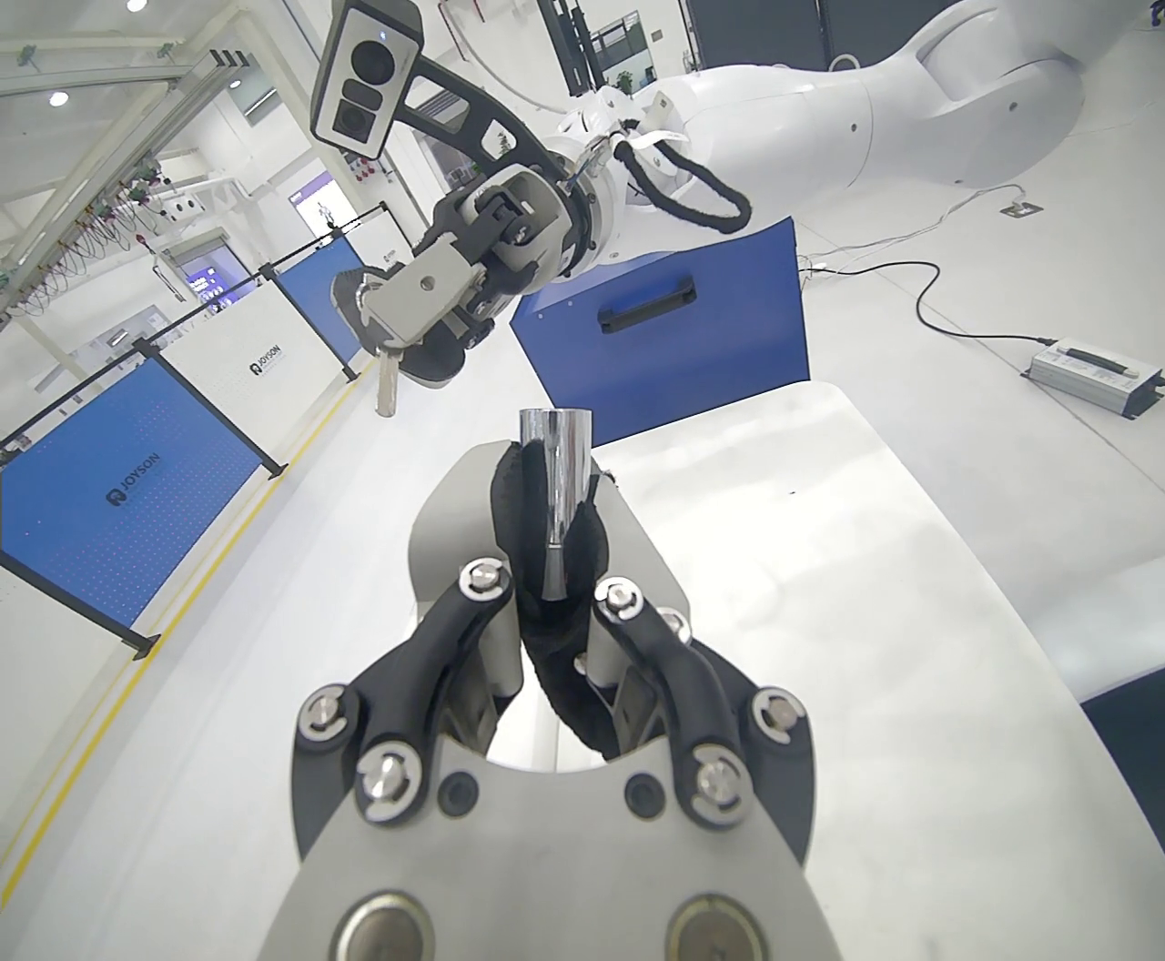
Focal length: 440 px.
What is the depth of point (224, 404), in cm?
308.9
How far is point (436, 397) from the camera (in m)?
2.979
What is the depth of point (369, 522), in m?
2.124
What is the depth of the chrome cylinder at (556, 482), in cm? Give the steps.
Actual size: about 5.1 cm
Edge pixels: (556, 409), (556, 600)
Size in pixels = 600 - 409 = 191 px
Distance from the camera = focal length * actual size / size in pixels = 440 * 5.1 / 191 = 11.7 cm
